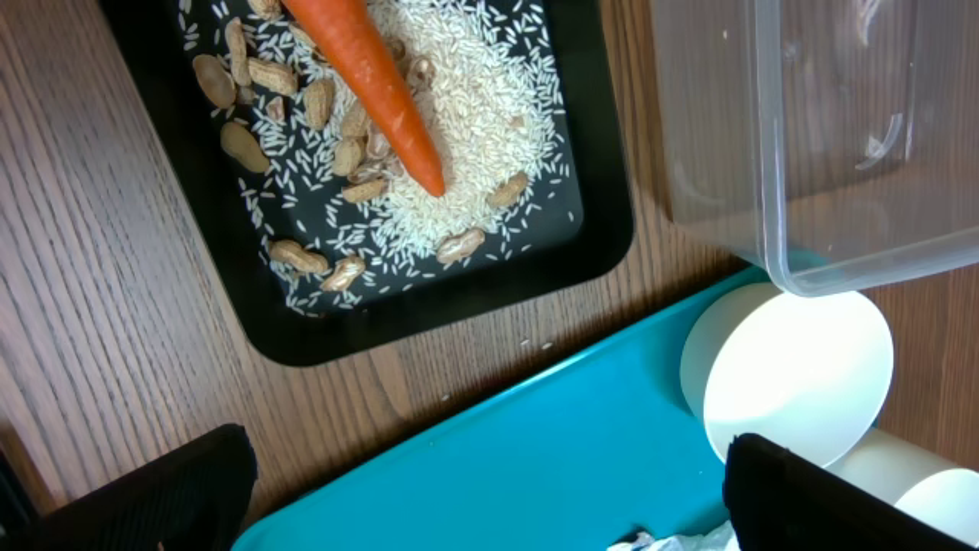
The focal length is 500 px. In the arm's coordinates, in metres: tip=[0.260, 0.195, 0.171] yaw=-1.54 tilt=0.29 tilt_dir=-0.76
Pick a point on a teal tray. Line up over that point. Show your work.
Teal tray: at (575, 461)
Spot straight below the gripper: (421, 257)
Error right in the image ≈ 0.094 m
Error up in the image ≈ -0.135 m
Image right, in the arm's axes = (cos(yaw), sin(yaw)) = (cos(-1.54), sin(-1.54)) = (0.031, -1.000)
Image up, in the arm's axes = (-sin(yaw), cos(yaw)) = (1.000, 0.031)
Move = error right × image right + error up × image up = 0.094 × (0.031, -1.000) + (-0.135) × (1.000, 0.031) = (-0.132, -0.098) m
Goal = tip + move = (0.260, 0.195) + (-0.132, -0.098) = (0.128, 0.097) m
Length of the move = √((-0.132)² + (-0.098)²) = 0.164 m
Lined up before the move (within 0.02 m)? 0.164 ≥ 0.02, so no
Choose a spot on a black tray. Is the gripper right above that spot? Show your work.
Black tray: at (300, 342)
Spot straight below the gripper: (421, 257)
Error right in the image ≈ -0.060 m
Error up in the image ≈ -0.036 m
Image right, in the arm's axes = (cos(yaw), sin(yaw)) = (cos(-1.54), sin(-1.54)) = (0.031, -1.000)
Image up, in the arm's axes = (-sin(yaw), cos(yaw)) = (1.000, 0.031)
Move = error right × image right + error up × image up = -0.060 × (0.031, -1.000) + (-0.036) × (1.000, 0.031) = (-0.038, 0.059) m
Goal = tip + move = (0.260, 0.195) + (-0.038, 0.059) = (0.222, 0.254) m
Length of the move = √((-0.038)² + 0.059²) = 0.070 m
Lined up (within 0.02 m)? 0.070 ≥ 0.02, so no
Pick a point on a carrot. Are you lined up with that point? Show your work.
Carrot: at (344, 51)
Spot straight below the gripper: (421, 257)
Error right in the image ≈ -0.030 m
Error up in the image ≈ 0.095 m
Image right, in the arm's axes = (cos(yaw), sin(yaw)) = (cos(-1.54), sin(-1.54)) = (0.031, -1.000)
Image up, in the arm's axes = (-sin(yaw), cos(yaw)) = (1.000, 0.031)
Move = error right × image right + error up × image up = -0.030 × (0.031, -1.000) + 0.095 × (1.000, 0.031) = (0.094, 0.033) m
Goal = tip + move = (0.260, 0.195) + (0.094, 0.033) = (0.354, 0.228) m
Length of the move = √(0.094² + 0.033²) = 0.100 m
Lined up (within 0.02 m)? 0.100 ≥ 0.02, so no
